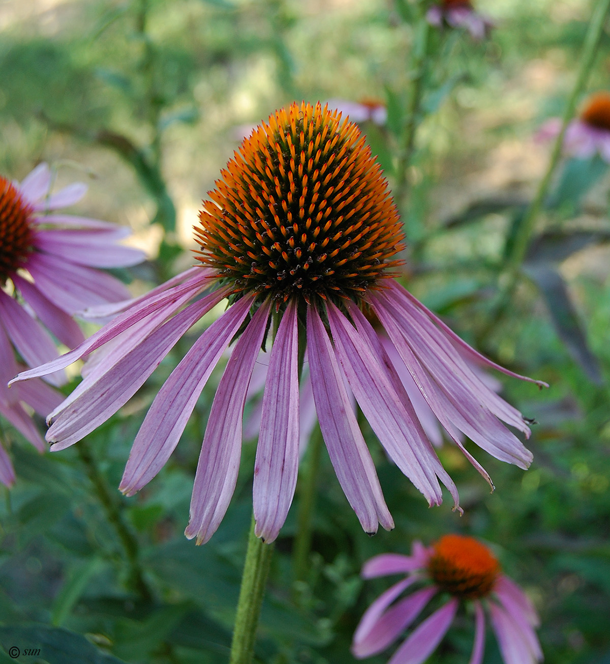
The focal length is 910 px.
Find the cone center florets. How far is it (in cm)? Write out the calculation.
Position in the image: (301, 210)
Edges: (217, 270), (374, 161)
Apparent size = sqrt((374 - 217)**2 + (270 - 161)**2) = 191 px
Real size ~ 3.2 cm
Depth = focal length * real size / apparent size = 910 * 3.2 / 191 = 15.2 cm
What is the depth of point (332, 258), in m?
0.146
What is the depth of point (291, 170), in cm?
15.3
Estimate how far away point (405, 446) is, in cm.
13.0
